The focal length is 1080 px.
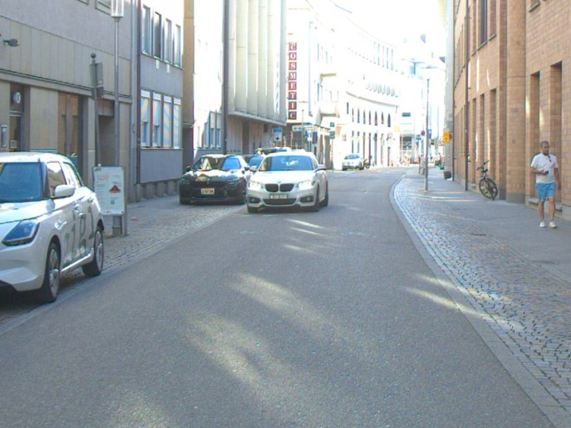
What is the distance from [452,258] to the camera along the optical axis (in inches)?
610

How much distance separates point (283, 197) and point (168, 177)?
10.2 meters

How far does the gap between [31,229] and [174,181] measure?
85.3 ft

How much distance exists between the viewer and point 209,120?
43343 mm

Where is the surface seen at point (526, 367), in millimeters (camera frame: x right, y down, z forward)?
(1694, 1025, 7651)

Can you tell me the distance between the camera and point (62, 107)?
79.6ft

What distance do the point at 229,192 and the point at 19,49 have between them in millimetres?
10622

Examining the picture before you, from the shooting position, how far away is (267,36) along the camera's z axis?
61.6 metres

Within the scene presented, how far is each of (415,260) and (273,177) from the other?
1173cm

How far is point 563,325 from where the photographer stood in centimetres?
960

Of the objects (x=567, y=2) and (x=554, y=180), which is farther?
(x=567, y=2)

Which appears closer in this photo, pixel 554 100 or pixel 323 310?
pixel 323 310

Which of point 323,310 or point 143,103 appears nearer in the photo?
point 323,310

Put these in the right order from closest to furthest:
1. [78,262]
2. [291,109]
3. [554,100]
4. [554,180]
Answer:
[78,262], [554,180], [554,100], [291,109]

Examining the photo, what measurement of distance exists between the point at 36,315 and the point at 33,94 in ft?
42.4

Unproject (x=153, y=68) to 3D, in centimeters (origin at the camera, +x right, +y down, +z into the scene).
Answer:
(-408, -429, 3310)

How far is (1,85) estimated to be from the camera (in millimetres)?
20303

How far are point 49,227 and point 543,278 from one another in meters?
6.11

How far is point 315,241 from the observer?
17341 millimetres

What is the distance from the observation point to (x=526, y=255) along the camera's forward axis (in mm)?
16479

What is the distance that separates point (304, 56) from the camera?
260ft

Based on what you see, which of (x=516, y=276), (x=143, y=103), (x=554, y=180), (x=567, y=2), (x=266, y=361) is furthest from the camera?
(x=143, y=103)

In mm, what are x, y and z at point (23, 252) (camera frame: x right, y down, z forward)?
(-2527, 352, 10410)
